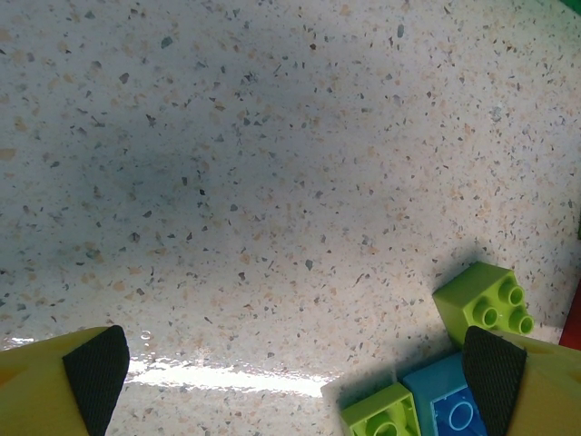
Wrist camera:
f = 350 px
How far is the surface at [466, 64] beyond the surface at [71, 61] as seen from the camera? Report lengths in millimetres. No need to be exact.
around 49 millimetres
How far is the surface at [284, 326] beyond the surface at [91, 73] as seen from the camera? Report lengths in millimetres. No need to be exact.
around 31 millimetres
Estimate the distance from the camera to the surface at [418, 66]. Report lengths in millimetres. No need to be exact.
around 153 millimetres
